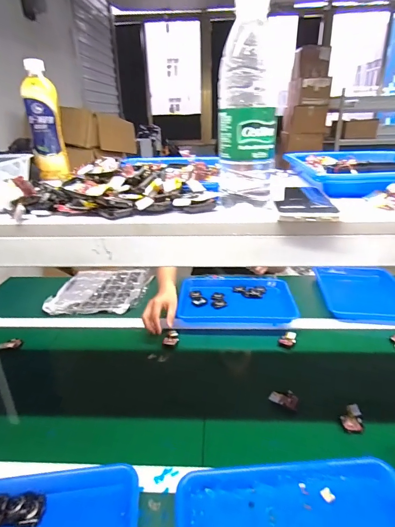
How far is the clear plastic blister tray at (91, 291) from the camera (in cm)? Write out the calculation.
Opposite edges: (47, 298), (144, 295)
Real size ≈ 32.8 cm
Size in pixels = √((144 - 47)² + (298 - 295)²) = 97 px
Focal length ≈ 330 px
Distance = focal length × real size / size in pixels = 330 × 32.8 / 97 = 111.6 cm
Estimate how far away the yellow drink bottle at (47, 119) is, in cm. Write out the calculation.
Opposite edges: (30, 58), (57, 180)
Real size ≈ 24.3 cm
Size in pixels = √((57 - 30)² + (180 - 58)²) = 125 px
Distance = focal length × real size / size in pixels = 330 × 24.3 / 125 = 64.2 cm
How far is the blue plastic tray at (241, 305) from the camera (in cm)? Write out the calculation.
Opposite edges: (177, 303), (296, 303)
Real size ≈ 36.1 cm
Size in pixels = 296 - 177 = 119 px
Distance = focal length × real size / size in pixels = 330 × 36.1 / 119 = 100.1 cm
